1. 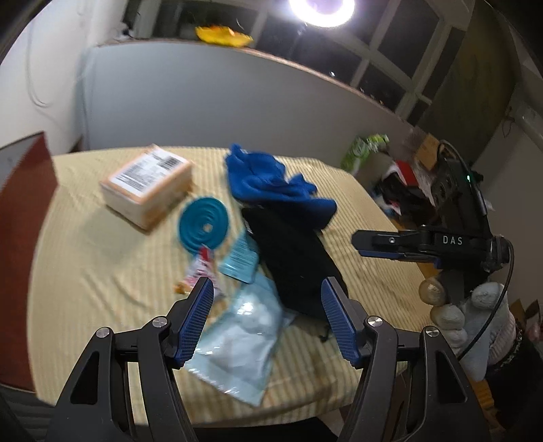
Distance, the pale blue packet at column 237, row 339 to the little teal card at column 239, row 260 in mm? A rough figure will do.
94
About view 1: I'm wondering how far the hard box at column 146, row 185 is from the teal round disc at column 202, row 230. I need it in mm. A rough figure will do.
84
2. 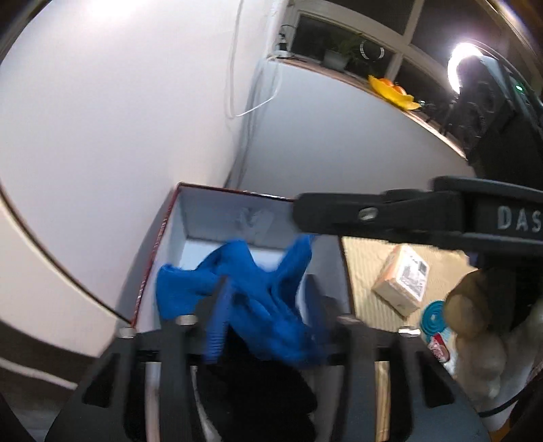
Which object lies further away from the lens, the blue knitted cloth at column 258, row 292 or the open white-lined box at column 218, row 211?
open white-lined box
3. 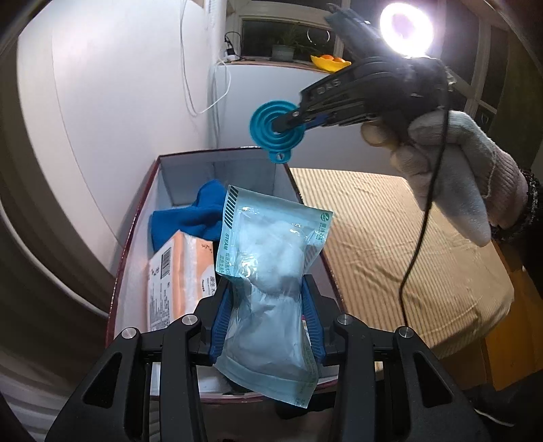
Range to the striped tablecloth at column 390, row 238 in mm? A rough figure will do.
339
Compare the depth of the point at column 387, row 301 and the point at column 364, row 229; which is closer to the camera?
point at column 387, row 301
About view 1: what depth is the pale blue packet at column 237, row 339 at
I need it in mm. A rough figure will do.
161
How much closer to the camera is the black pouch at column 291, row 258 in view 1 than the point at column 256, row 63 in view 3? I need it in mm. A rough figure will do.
404
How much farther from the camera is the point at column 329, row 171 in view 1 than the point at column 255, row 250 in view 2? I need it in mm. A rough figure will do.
177
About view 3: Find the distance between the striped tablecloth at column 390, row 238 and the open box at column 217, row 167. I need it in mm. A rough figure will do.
343
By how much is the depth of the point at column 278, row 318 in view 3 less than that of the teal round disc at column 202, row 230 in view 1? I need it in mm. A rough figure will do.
117
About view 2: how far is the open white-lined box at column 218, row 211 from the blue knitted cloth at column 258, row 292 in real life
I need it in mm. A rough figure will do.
118
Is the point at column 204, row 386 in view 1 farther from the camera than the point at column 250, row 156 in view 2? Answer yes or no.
no
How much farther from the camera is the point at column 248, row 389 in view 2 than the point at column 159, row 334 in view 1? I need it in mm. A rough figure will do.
103
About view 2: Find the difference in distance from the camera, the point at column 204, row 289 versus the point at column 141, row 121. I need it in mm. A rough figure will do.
64
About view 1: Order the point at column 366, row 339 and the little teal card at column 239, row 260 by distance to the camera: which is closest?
point at column 366, row 339
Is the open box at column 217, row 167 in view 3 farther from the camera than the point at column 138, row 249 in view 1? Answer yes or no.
yes
